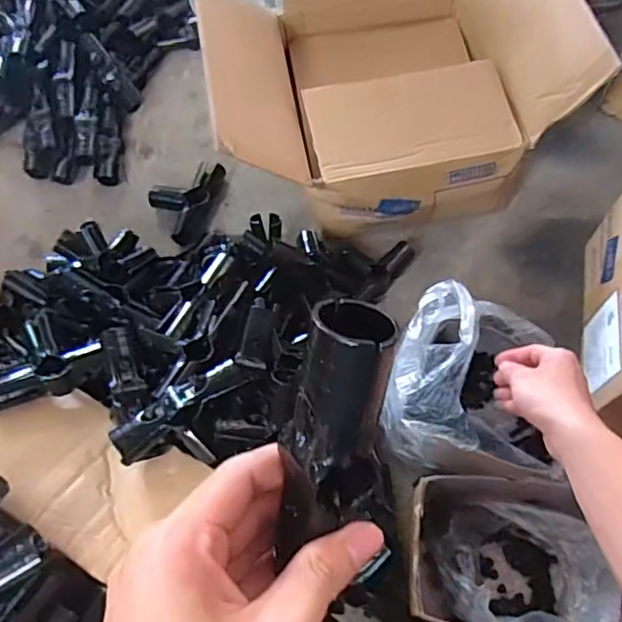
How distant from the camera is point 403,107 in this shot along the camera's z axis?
80.4 cm

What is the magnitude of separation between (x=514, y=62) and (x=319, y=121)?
0.29m

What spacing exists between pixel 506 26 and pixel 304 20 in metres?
0.29

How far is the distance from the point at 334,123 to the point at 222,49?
0.518 feet

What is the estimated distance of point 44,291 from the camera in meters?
0.78

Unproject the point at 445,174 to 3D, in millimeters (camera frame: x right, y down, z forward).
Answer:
(180, -180, 785)

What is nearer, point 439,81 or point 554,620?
point 554,620

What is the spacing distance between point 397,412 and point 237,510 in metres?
0.43

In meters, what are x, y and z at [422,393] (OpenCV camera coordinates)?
(0.121, 0.089, 0.629)

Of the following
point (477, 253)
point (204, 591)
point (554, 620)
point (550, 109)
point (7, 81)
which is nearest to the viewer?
point (204, 591)

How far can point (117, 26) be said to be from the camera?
3.352ft

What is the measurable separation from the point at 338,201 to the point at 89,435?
41.5cm

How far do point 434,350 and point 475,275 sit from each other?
0.849 ft

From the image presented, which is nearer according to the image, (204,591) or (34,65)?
(204,591)

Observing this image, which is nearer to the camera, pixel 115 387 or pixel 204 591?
pixel 204 591

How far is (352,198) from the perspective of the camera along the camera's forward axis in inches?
30.89

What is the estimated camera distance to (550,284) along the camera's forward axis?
32.87 inches

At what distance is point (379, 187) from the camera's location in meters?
0.78

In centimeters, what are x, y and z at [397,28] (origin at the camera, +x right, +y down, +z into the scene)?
(13.8, -43.6, 93.7)

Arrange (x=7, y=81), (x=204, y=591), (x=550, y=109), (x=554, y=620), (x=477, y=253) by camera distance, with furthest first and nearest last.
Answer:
(x=7, y=81) > (x=477, y=253) > (x=550, y=109) > (x=554, y=620) > (x=204, y=591)

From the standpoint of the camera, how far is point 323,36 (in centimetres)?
93.1

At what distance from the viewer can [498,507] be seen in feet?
2.11

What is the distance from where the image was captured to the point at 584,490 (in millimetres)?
442
